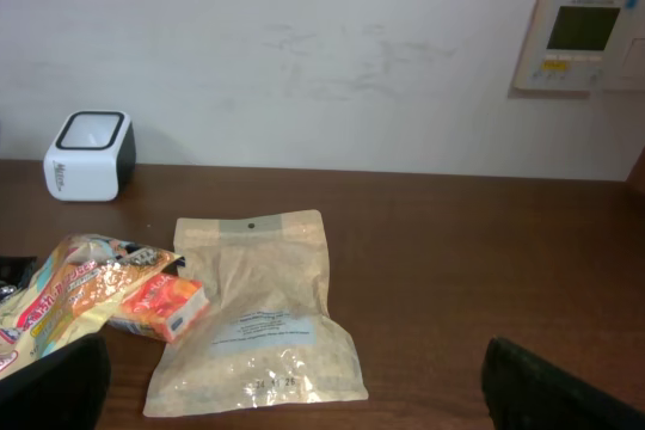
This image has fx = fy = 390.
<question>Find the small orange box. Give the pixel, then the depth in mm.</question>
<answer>x=158, y=306, 297mm</answer>
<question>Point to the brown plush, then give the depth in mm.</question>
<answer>can't see any brown plush</answer>
